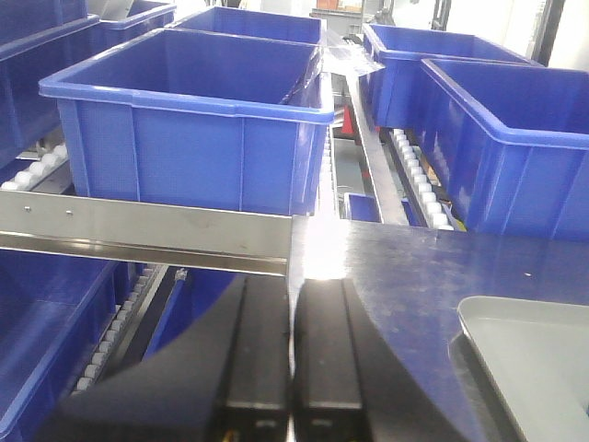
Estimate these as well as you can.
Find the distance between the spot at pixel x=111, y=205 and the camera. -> ~61.4 cm.
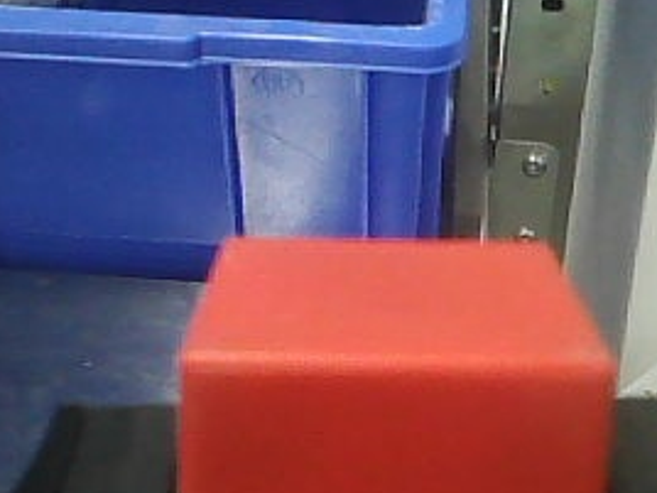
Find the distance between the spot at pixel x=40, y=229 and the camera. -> ~62.1 cm.
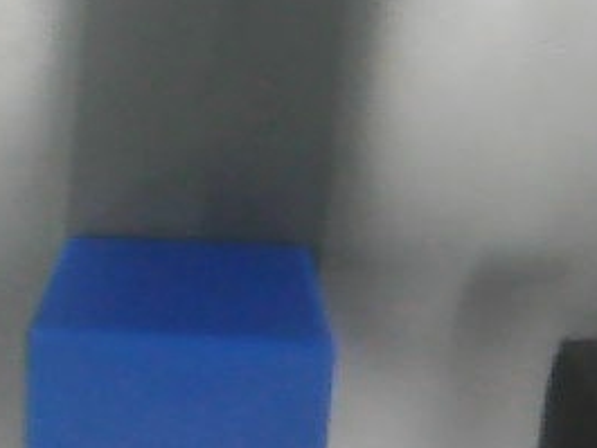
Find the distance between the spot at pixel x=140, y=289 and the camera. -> ~14.5 cm.
